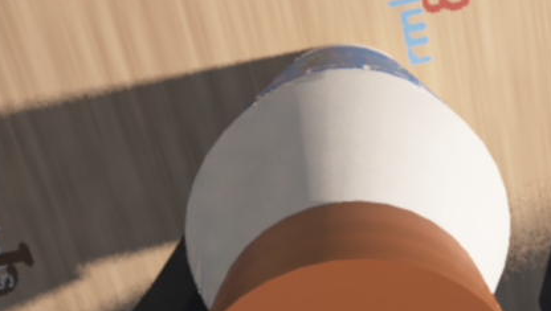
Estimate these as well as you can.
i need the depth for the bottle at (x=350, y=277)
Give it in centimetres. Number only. 4.2
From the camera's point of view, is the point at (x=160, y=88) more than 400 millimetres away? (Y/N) N
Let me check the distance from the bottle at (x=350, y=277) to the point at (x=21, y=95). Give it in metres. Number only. 0.154
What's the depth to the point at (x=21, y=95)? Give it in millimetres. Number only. 172
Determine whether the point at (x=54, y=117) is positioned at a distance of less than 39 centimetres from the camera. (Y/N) Y
